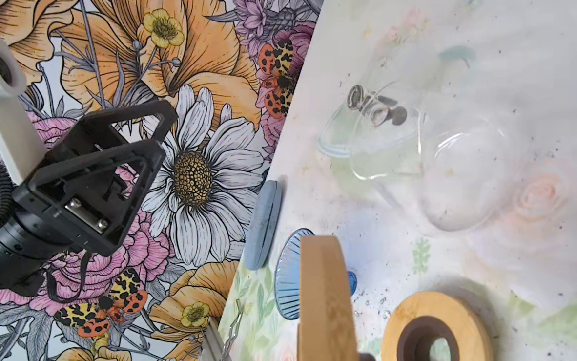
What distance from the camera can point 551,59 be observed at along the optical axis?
268 mm

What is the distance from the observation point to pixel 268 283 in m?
0.567

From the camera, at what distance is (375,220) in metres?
0.384

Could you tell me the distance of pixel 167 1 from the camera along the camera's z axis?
680mm

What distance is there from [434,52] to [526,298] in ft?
0.924

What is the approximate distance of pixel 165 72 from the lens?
27.03 inches

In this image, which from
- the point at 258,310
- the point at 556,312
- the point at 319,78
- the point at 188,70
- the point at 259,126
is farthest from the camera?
the point at 259,126

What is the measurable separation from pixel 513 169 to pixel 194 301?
684 mm

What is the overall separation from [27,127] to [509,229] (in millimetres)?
385

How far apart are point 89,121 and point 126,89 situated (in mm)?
360

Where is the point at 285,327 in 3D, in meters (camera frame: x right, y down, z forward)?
(-0.004, 0.211, 0.478)

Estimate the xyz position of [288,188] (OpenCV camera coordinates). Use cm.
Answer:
(0.3, 1.9, 61.4)

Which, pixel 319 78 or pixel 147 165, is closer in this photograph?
pixel 147 165

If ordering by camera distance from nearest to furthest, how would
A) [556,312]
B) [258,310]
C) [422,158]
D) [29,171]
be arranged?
[556,312]
[29,171]
[422,158]
[258,310]

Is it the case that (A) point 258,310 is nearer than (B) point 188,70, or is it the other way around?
(A) point 258,310

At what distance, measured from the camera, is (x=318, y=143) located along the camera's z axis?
570 mm

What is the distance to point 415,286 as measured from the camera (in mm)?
303

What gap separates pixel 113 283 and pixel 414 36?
67.2cm

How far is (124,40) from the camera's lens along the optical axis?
0.657 meters

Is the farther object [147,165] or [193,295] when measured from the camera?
[193,295]

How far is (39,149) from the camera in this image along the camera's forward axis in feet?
0.966

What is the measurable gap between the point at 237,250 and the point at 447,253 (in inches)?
22.21

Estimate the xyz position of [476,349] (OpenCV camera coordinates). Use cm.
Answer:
(13.6, 11.3, 20.8)
